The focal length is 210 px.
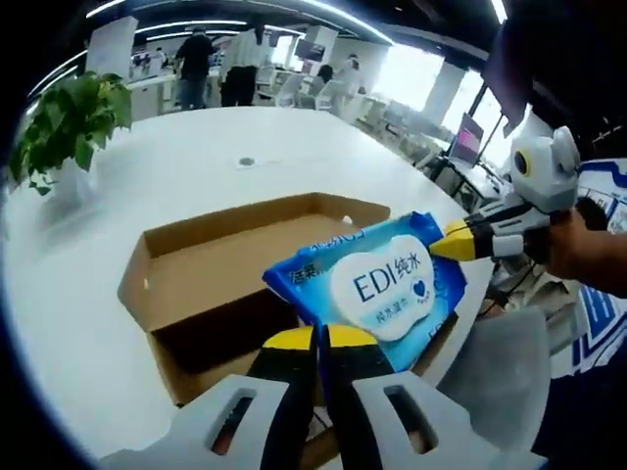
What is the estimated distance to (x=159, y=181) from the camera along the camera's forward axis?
1.132 ft

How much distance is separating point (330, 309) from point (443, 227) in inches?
21.06

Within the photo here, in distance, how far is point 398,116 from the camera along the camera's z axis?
3932mm

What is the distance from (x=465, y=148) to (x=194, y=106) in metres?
2.827

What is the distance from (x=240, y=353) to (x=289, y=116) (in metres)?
0.966

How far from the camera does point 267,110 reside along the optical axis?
868 mm

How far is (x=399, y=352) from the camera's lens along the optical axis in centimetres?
12.5

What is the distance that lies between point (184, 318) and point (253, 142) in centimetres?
56.2

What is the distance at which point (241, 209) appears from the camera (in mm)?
291

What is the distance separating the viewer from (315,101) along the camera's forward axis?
2.570 metres

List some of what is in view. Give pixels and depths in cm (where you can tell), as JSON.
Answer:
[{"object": "potted plant", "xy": [73, 122]}, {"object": "grey chair", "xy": [500, 362]}, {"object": "open cardboard shoe box", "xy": [196, 259], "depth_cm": 22.1}, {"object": "round white table", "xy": [196, 166], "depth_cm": 41.3}]

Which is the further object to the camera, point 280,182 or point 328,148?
point 328,148

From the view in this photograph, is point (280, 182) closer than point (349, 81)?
Yes

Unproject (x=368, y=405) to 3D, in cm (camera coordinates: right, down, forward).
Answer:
(1.4, 5.0, 4.4)

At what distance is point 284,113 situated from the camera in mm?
880

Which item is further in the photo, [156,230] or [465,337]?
[465,337]

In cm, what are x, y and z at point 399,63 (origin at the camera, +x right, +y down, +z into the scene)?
(191.0, -418.7, 351.5)

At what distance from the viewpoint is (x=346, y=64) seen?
2.573 meters
